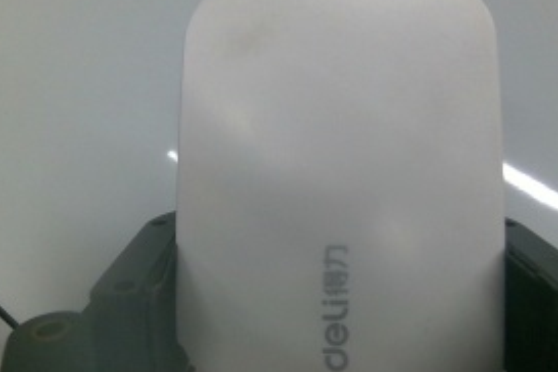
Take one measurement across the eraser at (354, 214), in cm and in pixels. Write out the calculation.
Physical size ~ 5.6 cm
Edge pixels: (176, 214), (503, 214)
Apparent size = 503 - 176 = 327 px
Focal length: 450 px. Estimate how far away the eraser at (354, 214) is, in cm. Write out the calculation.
Distance = focal length * physical size / apparent size = 450 * 5.6 / 327 = 7.7 cm
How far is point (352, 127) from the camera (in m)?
0.07
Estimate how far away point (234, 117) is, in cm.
7.6
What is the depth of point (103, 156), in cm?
16.3
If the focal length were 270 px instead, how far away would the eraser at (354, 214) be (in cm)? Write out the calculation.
Distance = focal length * physical size / apparent size = 270 * 5.6 / 327 = 4.6 cm
